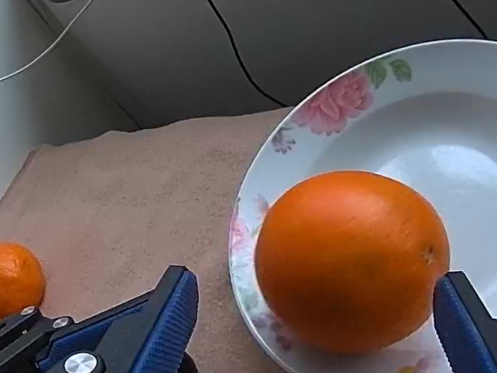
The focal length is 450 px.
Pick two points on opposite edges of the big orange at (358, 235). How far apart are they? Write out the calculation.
Physical size: about 6.1 cm
Opposite edges: (316, 345), (382, 176)
Size in pixels = sqrt((382 - 316)^2 + (345 - 176)^2) = 181 px
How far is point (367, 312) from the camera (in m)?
0.130
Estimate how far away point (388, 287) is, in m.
0.129
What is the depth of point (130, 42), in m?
0.495
